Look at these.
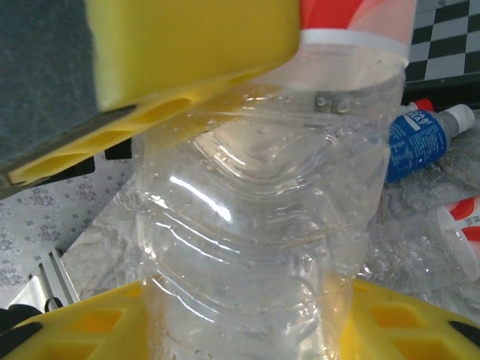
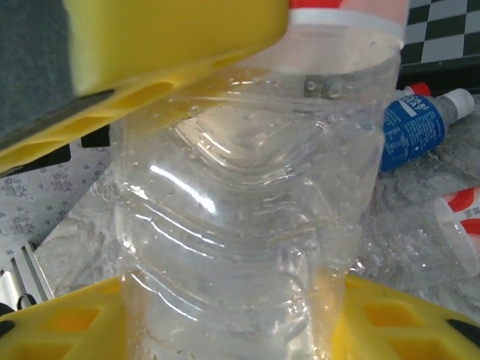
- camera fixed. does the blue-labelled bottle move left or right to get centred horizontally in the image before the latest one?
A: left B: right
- A
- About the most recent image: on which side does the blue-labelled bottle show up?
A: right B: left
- A
